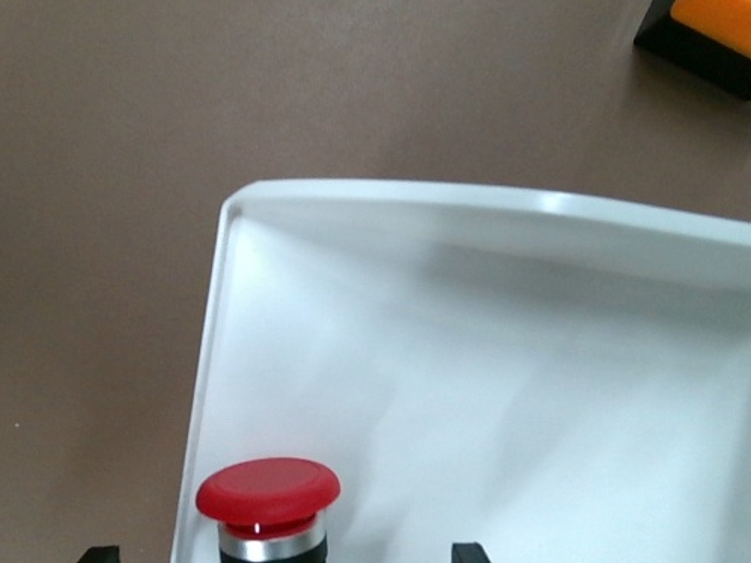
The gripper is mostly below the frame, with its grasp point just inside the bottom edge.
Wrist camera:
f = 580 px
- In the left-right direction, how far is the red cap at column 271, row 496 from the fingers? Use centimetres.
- Left by 0.3 centimetres.
